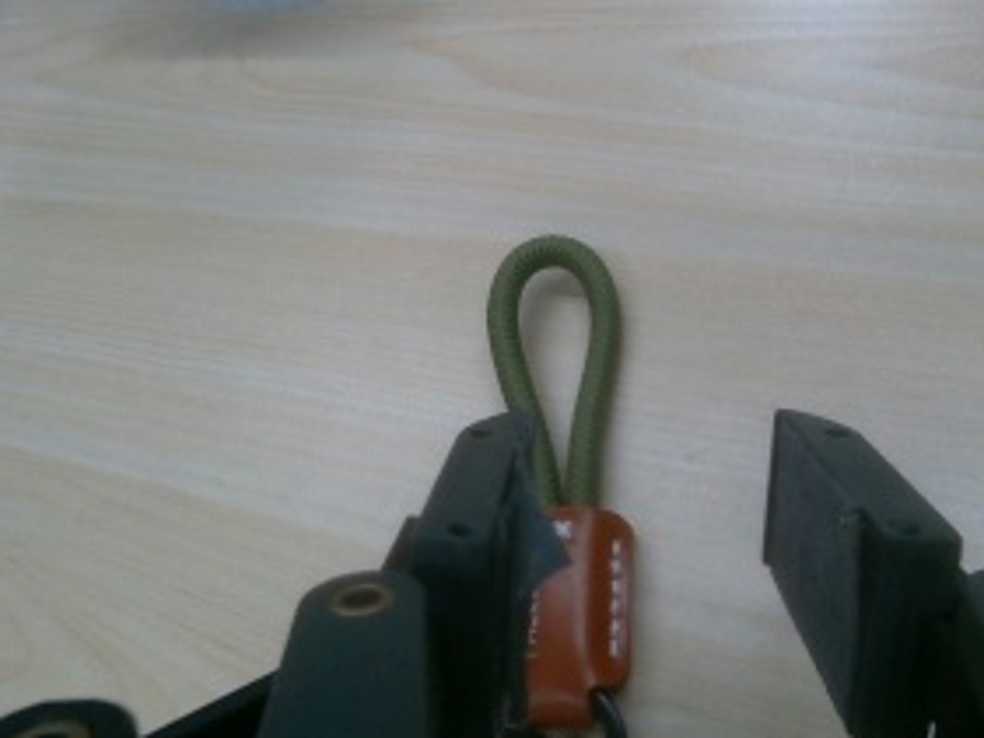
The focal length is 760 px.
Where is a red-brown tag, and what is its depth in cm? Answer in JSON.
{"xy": [583, 599], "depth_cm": 14.0}
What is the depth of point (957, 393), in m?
0.149
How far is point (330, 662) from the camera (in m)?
0.060
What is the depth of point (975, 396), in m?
0.148
